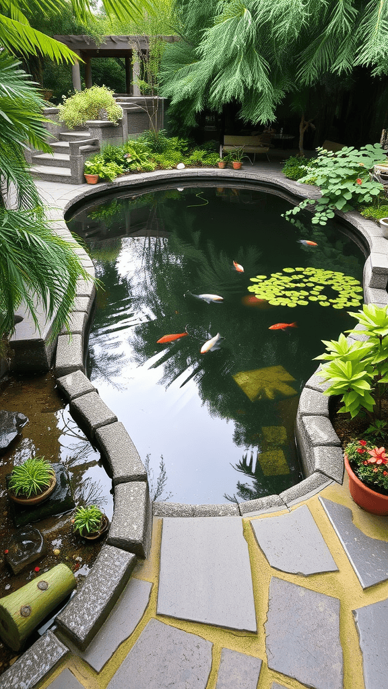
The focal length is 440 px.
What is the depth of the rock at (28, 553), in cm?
220.3
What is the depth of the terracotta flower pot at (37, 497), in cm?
235.9
